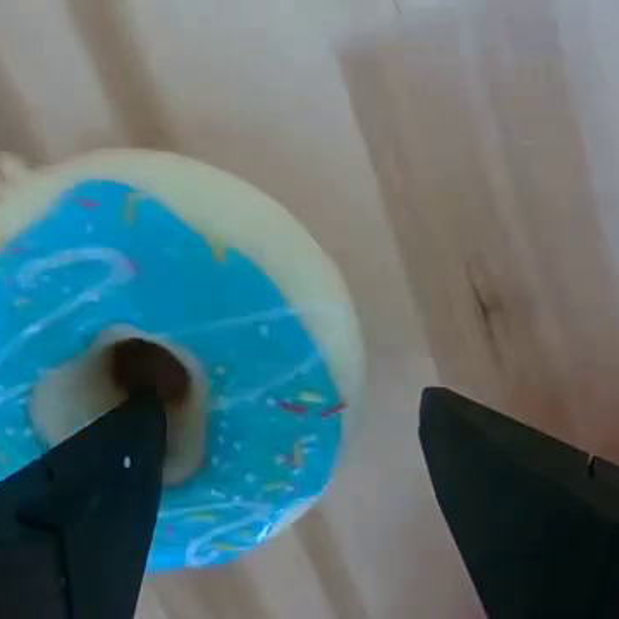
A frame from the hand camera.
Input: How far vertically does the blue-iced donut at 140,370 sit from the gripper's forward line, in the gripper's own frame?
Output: 1.1 cm up.
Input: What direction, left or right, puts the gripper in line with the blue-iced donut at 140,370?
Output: Left.
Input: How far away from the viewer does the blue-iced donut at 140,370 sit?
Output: 10.1 cm.
